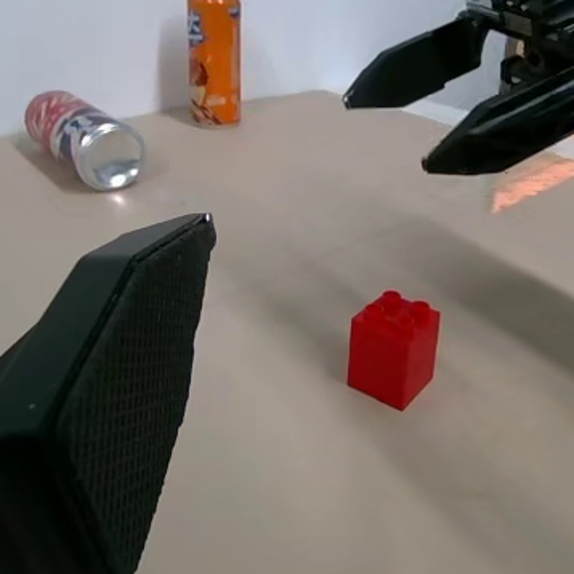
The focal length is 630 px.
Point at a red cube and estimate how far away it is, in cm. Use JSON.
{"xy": [393, 348], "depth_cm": 28.9}
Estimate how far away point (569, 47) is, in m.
0.247
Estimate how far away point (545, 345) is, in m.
0.359
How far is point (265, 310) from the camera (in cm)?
37.0
